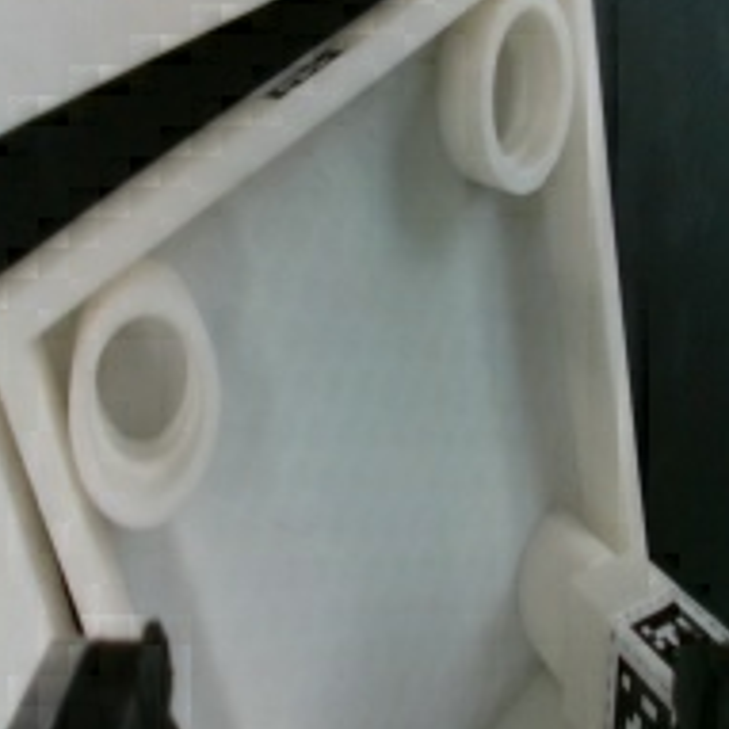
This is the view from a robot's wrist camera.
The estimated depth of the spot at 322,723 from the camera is 20.7 centimetres.
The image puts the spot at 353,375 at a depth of 19.3 centimetres.
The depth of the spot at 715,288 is 26.3 centimetres.
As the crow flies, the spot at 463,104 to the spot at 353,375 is 5.8 centimetres.
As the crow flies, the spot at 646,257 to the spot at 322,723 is 16.4 centimetres.
